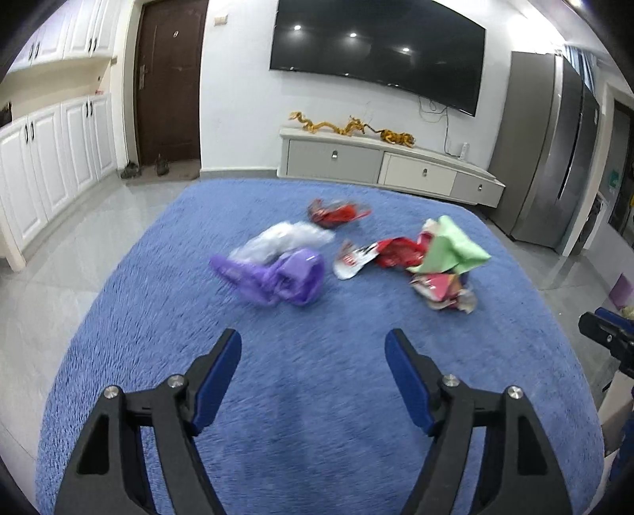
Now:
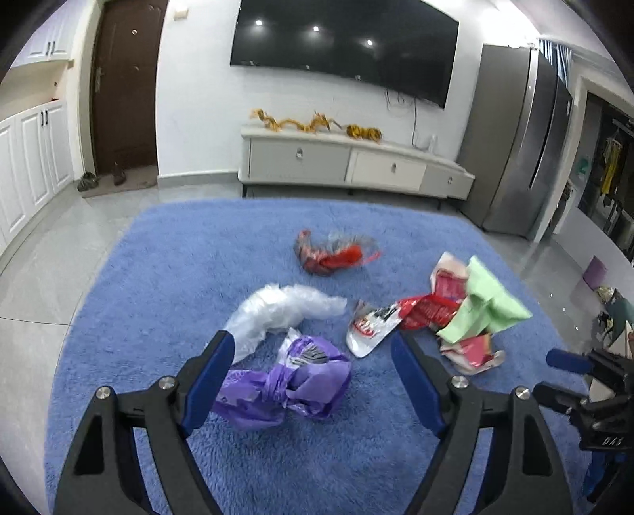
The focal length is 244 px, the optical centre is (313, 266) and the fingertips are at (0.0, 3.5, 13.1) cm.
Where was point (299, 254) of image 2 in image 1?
[310, 212]
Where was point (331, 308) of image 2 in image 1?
[322, 237]
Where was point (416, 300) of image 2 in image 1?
[391, 240]
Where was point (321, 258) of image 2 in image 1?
[324, 214]
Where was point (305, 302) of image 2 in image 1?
[305, 232]
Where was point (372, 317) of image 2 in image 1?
[355, 253]
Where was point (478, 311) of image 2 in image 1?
[441, 252]
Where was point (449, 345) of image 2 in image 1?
[416, 276]
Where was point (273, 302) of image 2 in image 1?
[282, 230]
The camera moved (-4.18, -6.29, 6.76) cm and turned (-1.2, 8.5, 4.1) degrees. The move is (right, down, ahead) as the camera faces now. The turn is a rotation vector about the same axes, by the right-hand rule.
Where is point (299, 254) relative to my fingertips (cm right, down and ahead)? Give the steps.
Same point in image 1: (310, 212)
Lens distortion: small
Corrected for the turn = (310, 212) rotated by (1.2, -8.5, -4.1) degrees = (269, 207)
Shift in y = 207 - 254 = -47 px
Pixels from centre = 207 - 266 = -59 px
Depth = (focal length * move down - pixels from centre * move ahead) / shift = (244 * (-6.29) - (-59) * 6.76) / (-47) = (-1534.76 - (-398.84)) / (-47) = -1135.92 / (-47) = 24.2 cm
Right of the camera = (x - centre x) * depth / focal length = (299 - 313) * 24.2 / 244 = -1.4 cm
Down from the camera = (y - centre y) * depth / focal length = (254 - 266) * 24.2 / 244 = -1.2 cm
Offset = (right, down, depth) - fingertips = (-1.4, -1.2, 24.2) - (0.0, 3.5, 13.1) = (-1.4, -4.7, 11.1) cm
Between the fingers? no
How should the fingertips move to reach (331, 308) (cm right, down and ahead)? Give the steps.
Same point in image 1: (322, 237)
Lens distortion: small
Corrected for the turn = (322, 237) rotated by (1.2, -8.5, -4.1) degrees = (283, 232)
Shift in y = 232 - 308 = -76 px
Pixels from centre = 232 - 266 = -34 px
Depth = (focal length * move down - pixels from centre * move ahead) / shift = (244 * (-6.29) - (-34) * 6.76) / (-76) = (-1534.76 - (-229.84)) / (-76) = -1304.92 / (-76) = 17.2 cm
Right of the camera = (x - centre x) * depth / focal length = (331 - 313) * 17.2 / 244 = 1.3 cm
Down from the camera = (y - centre y) * depth / focal length = (308 - 266) * 17.2 / 244 = 3.0 cm
Offset = (right, down, depth) - fingertips = (1.3, 3.0, 17.2) - (0.0, 3.5, 13.1) = (1.3, -0.5, 4.1) cm
Between the fingers? no
